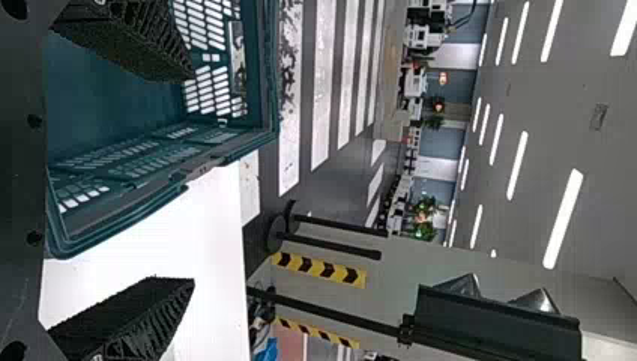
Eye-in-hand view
What distance separates the spot at (41, 118) from the camera?
Answer:
About 0.12 m.
Between the spot at (298, 75) and the spot at (89, 154), what's the distance?
Answer:
My estimate is 2.50 m.
Is the spot at (631, 218) farther from the camera than the spot at (89, 154), or is it the other way around?
Answer:
That would be the spot at (631, 218).
Estimate the real-world distance between the spot at (631, 218) and the spot at (295, 59).
Answer:
~2.95 m
Which sits further from the lens, the spot at (307, 167) or the spot at (263, 227)?
Answer:
I'd go with the spot at (307, 167).
From this vantage point, how far off is the spot at (298, 75)?
Answer:
Depth: 2.70 m.
Give the 3D distance separating the spot at (307, 167) and the spot at (41, 118).
Answer:
It comes to 3.14 m.
